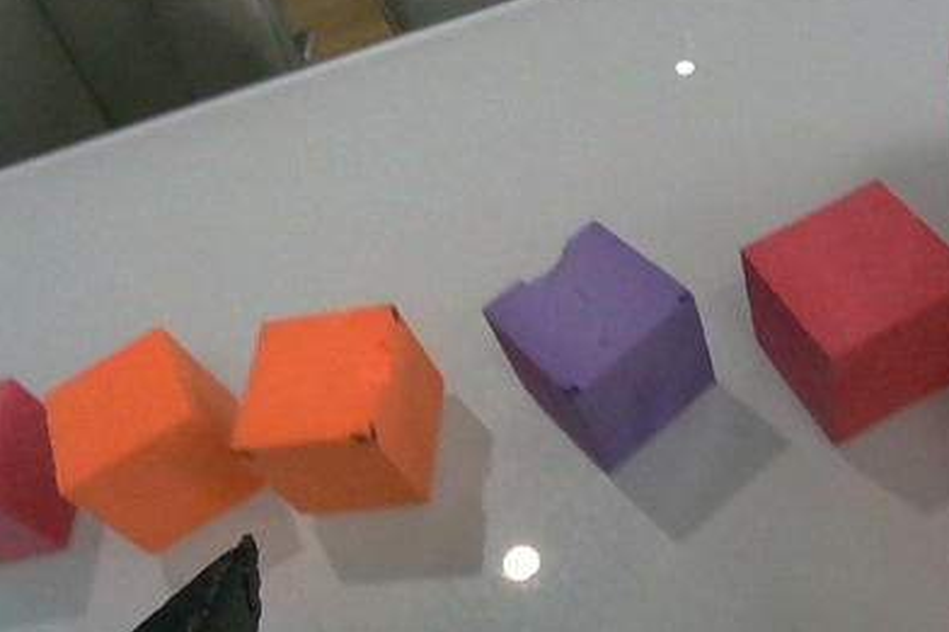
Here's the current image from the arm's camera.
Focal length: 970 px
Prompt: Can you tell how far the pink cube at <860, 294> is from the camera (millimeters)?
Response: The pink cube at <860, 294> appears at a camera distance of 333 mm.

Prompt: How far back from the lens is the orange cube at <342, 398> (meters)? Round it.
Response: From where the picture was taken, the orange cube at <342, 398> is about 0.37 m away.

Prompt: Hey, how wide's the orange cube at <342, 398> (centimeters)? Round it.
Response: The orange cube at <342, 398> is roughly 9 cm across.

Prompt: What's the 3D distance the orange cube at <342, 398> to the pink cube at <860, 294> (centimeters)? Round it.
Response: distance from the orange cube at <342, 398> to the pink cube at <860, 294> is roughly 19 cm

